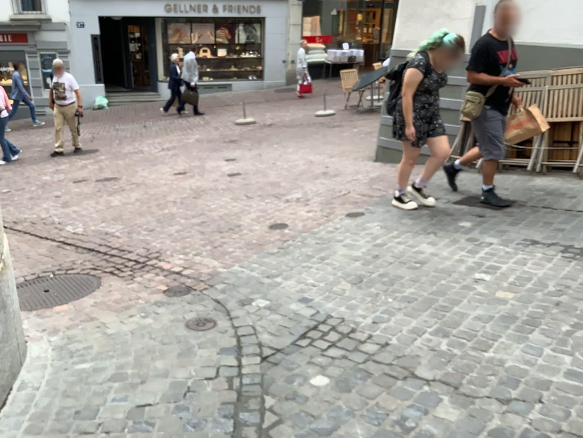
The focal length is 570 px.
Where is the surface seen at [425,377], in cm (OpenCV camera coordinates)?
(59, 70, 254)

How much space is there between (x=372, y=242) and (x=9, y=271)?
266 cm

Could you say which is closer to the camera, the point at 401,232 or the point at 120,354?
the point at 120,354

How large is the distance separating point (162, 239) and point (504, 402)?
3242mm

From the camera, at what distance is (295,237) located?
185 inches

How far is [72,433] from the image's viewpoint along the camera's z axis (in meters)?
2.17

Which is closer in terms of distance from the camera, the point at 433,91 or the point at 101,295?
the point at 101,295

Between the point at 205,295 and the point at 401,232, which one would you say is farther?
the point at 401,232

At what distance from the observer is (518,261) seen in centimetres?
372

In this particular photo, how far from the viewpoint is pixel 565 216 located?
15.1ft

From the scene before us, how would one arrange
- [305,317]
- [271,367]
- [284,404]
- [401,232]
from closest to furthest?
[284,404] < [271,367] < [305,317] < [401,232]

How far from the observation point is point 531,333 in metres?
2.83

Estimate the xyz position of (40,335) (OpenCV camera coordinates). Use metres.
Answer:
(-1.40, 0.65, 3.14)

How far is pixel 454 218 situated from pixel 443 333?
1.98m

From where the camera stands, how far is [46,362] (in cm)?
277

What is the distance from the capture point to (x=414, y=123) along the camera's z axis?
478 cm

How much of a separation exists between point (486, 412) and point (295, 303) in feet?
4.57

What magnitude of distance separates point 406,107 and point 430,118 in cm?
21

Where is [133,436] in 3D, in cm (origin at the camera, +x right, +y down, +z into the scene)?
(-60, 83, 217)

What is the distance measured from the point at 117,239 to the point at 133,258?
1.57 feet

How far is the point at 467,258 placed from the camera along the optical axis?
3.84 metres

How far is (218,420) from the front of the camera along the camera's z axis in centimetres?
229

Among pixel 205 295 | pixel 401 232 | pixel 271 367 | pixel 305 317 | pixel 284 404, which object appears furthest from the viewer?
pixel 401 232
